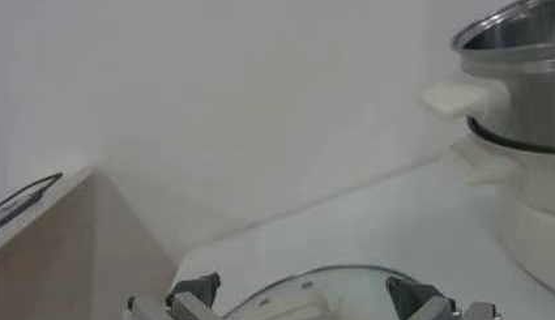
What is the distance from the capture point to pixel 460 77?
34.7cm

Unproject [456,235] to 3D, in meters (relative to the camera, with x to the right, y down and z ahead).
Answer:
(0.208, 0.088, 0.490)

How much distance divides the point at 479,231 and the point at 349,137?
0.26 meters

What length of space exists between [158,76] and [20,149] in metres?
0.26

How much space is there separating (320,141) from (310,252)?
0.19 m

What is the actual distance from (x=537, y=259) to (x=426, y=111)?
1.155ft

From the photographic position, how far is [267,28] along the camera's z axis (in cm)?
63.8

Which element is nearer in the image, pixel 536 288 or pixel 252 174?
pixel 536 288

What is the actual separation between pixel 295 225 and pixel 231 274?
0.13m

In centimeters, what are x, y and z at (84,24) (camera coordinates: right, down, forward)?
(-28.3, -19.9, 64.2)

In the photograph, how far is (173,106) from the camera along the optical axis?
67.6cm

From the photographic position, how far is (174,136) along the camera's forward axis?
2.267ft

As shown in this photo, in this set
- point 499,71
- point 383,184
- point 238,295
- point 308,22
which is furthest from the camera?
point 383,184

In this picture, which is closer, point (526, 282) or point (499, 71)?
point (499, 71)

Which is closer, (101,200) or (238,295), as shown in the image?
(238,295)

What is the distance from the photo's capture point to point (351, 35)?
2.093 ft

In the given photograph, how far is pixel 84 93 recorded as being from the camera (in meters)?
0.67

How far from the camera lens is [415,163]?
0.70 metres

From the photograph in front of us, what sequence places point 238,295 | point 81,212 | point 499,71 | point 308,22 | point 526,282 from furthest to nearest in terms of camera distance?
point 81,212 > point 308,22 > point 238,295 > point 526,282 > point 499,71

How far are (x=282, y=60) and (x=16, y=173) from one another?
0.47 meters

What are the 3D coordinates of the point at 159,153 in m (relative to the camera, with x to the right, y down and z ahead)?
(-0.190, -0.010, 0.700)

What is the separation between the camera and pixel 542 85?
0.27 meters

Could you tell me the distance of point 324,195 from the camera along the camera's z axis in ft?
2.35
